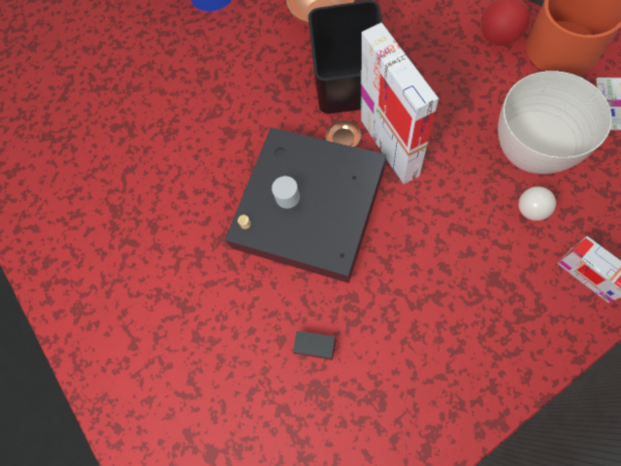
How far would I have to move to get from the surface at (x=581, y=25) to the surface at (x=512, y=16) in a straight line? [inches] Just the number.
5.3
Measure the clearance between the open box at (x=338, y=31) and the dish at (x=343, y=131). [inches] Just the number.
0.7
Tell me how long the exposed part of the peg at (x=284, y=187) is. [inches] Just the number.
1.1
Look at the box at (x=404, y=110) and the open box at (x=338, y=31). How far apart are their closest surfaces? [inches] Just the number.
0.4
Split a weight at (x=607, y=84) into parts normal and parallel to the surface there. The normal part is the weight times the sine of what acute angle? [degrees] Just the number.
90
